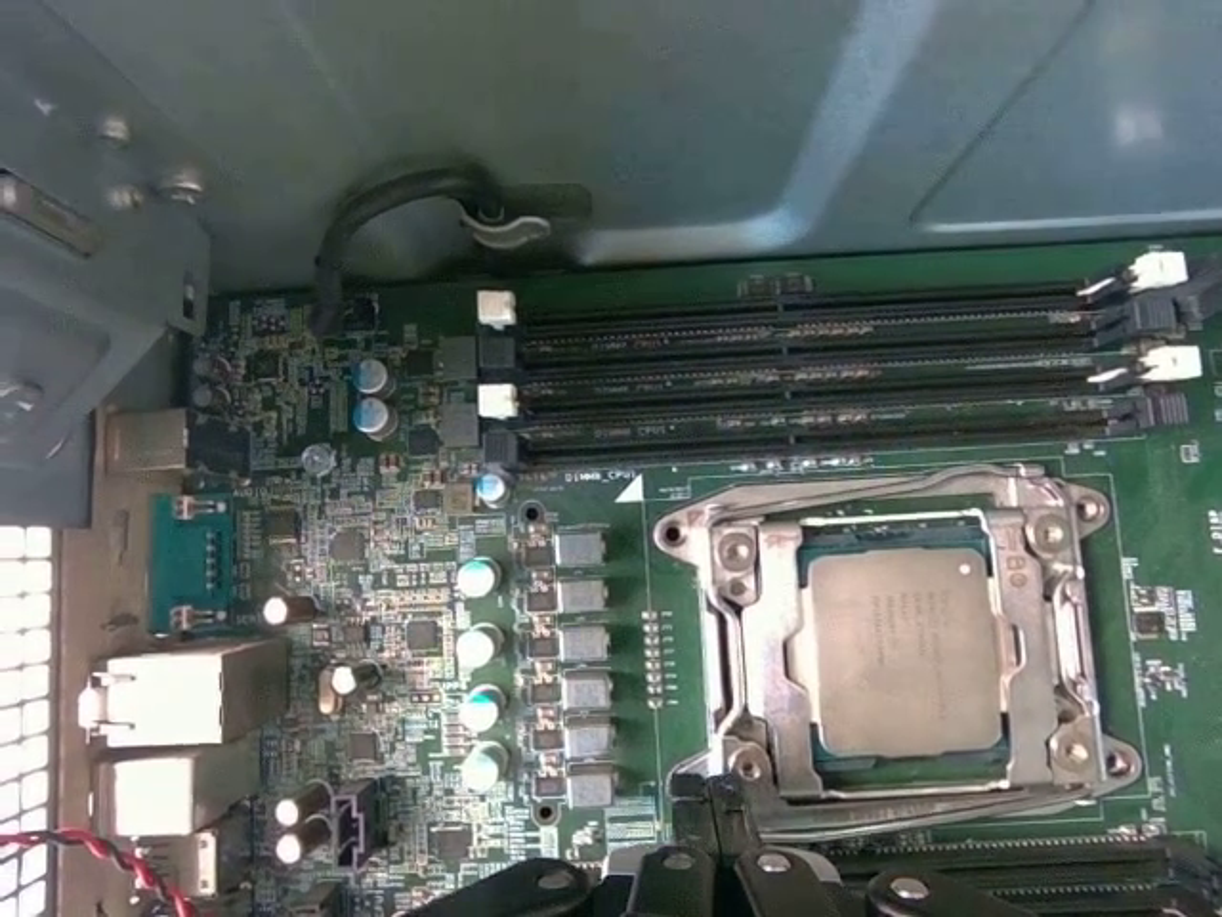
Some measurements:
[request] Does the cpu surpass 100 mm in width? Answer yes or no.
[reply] No
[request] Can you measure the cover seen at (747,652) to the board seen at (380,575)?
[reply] 84 mm
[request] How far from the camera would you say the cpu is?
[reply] 160 mm
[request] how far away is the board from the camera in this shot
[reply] 173 mm
